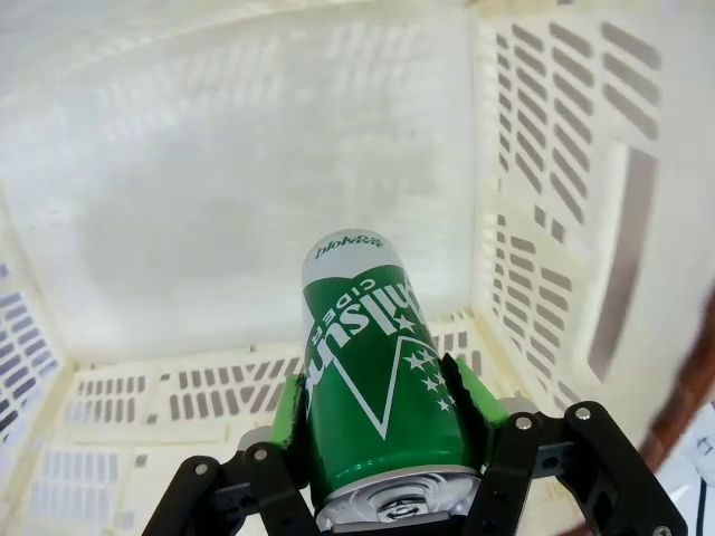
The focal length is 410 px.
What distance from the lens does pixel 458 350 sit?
0.288 m

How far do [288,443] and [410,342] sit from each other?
0.053 meters

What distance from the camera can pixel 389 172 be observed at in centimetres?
25.5

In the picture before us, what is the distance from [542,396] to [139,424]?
0.269 meters

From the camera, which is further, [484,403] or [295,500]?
[484,403]

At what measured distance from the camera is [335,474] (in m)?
0.102

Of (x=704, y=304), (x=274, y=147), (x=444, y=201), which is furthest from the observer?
(x=444, y=201)

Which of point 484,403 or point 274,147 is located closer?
point 484,403

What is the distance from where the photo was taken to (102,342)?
29.7 cm

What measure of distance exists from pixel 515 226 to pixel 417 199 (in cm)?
7.1

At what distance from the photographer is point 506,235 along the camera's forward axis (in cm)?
23.7

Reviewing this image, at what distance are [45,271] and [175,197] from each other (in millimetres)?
142

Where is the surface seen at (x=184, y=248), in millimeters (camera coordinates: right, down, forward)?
(-122, -18, 266)

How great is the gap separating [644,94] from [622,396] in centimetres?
11.2

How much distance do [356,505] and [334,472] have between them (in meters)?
0.011

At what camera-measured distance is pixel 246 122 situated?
23.0cm

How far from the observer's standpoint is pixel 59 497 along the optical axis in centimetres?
18.9

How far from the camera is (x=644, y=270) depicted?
0.116m

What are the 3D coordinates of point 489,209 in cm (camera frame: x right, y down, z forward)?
(8.6, -4.3, 25.5)

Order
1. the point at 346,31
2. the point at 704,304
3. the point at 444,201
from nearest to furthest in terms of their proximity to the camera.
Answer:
the point at 704,304
the point at 346,31
the point at 444,201

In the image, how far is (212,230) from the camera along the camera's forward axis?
0.262 m

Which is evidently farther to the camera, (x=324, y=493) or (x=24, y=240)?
(x=24, y=240)

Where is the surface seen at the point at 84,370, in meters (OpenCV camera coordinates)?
(-0.251, 0.087, 0.303)
